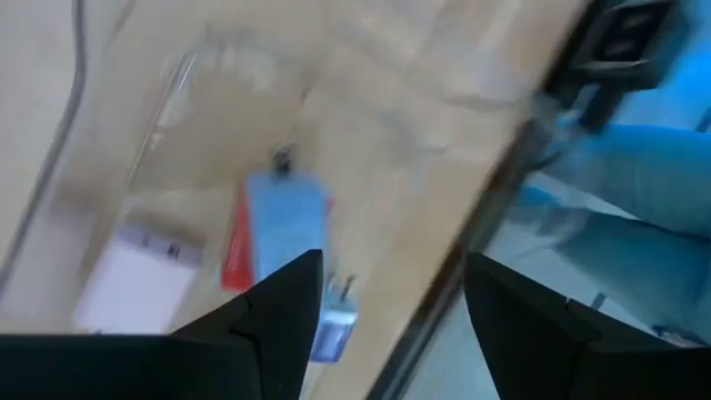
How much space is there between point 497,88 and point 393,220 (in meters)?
0.112

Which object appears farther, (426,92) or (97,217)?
(426,92)

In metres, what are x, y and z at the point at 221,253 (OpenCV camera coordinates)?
(-0.078, 0.028, 0.203)

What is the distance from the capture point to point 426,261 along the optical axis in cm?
25.7

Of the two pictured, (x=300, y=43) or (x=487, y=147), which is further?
(x=487, y=147)

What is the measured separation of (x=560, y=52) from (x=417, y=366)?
0.255 metres

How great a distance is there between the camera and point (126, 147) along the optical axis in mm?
173

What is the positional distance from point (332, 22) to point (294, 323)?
16.7cm

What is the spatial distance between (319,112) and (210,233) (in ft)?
0.297

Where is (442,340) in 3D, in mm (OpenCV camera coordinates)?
(66, 108, 284)

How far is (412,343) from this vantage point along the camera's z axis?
0.273m

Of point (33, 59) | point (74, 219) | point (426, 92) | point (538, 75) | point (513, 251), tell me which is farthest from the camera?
point (513, 251)

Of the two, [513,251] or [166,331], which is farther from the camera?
[513,251]

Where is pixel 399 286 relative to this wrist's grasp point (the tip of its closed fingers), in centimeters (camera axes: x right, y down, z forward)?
(1.9, 3.9, 14.5)

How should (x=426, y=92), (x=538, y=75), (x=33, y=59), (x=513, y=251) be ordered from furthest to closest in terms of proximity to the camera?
1. (x=513, y=251)
2. (x=538, y=75)
3. (x=426, y=92)
4. (x=33, y=59)

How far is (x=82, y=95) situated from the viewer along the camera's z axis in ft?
0.530

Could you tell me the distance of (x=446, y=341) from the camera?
285 mm

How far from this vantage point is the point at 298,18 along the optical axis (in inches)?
7.27

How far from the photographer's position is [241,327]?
0.202 feet

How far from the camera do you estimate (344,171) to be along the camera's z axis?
0.710 ft

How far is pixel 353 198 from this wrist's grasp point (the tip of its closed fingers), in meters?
0.117

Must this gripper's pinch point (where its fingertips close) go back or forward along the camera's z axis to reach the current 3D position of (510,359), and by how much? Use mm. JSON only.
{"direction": "back", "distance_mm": 31}

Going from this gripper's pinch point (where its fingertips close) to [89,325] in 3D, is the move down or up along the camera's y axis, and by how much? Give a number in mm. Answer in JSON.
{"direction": "down", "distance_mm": 35}

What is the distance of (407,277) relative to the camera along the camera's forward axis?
255mm

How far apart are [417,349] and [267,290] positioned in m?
0.231

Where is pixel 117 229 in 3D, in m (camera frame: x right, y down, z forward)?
(-0.123, 0.013, 0.181)

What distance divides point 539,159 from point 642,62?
8.1 centimetres
